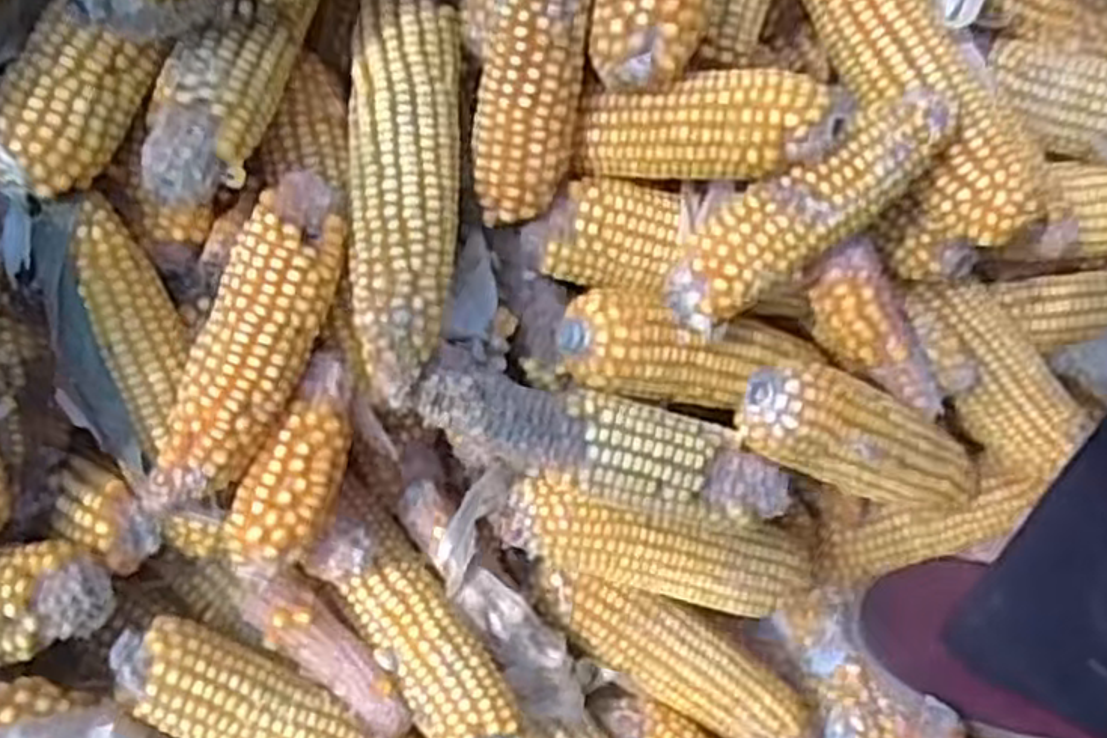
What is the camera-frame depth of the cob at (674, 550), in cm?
53.5
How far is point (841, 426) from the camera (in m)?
0.521
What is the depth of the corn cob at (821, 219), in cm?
46.8
